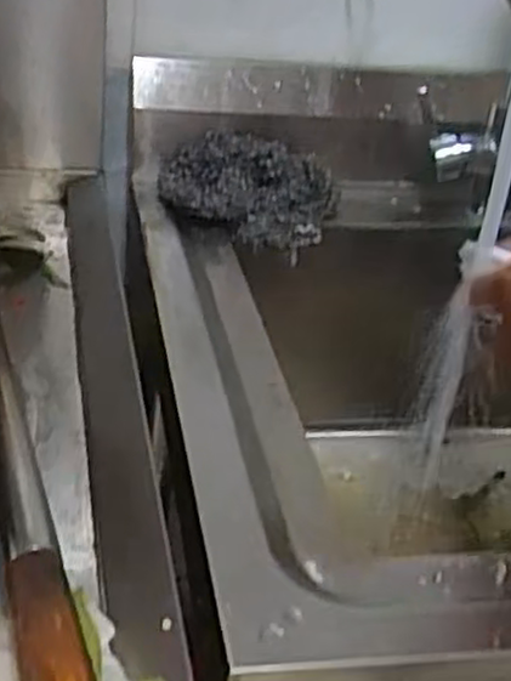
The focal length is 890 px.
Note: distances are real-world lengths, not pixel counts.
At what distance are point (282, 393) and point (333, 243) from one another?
30.5 centimetres

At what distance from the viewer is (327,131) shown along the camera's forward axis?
83.8cm

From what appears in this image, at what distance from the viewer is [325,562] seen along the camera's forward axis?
43.5cm

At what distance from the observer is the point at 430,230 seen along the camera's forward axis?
0.822 m

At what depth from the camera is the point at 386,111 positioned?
0.836 metres

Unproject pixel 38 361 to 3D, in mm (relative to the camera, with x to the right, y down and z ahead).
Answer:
(-146, 14, 590)

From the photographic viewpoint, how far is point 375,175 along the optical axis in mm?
869

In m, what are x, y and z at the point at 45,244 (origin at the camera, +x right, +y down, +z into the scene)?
(-0.172, -0.079, 0.718)

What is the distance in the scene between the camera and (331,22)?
82.9 centimetres

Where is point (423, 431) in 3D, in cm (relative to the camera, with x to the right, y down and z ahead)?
(12.8, 7.0, 69.4)

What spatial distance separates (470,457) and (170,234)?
42.4 centimetres

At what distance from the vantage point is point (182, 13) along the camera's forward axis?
82.7 centimetres

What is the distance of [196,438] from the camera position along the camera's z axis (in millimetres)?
517

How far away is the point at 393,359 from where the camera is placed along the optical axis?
884mm
